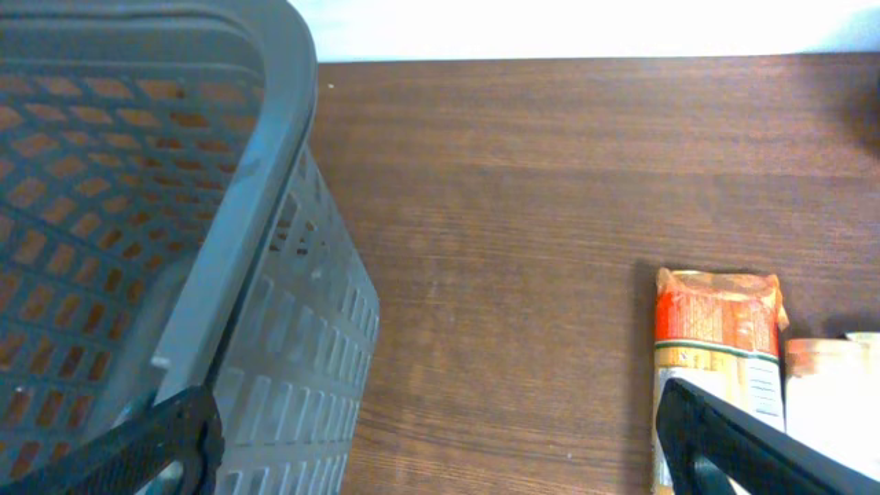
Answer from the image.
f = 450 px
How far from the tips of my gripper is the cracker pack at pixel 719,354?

About 311 mm

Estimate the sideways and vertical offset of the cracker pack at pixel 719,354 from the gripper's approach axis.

204 mm to the right / 140 mm down

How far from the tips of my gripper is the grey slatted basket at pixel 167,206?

About 369 mm

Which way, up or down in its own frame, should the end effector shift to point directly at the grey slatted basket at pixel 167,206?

Down

